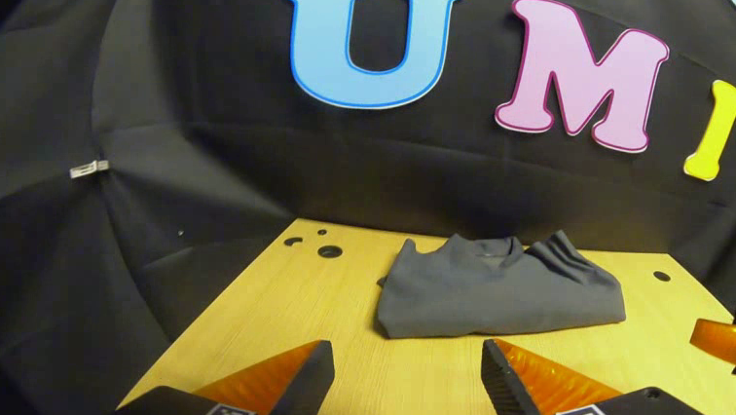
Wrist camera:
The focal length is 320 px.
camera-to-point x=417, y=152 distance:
61.3 centimetres.
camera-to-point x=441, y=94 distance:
53.2 centimetres.
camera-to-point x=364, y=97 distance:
56.5 centimetres.
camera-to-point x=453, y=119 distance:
55.5 centimetres.
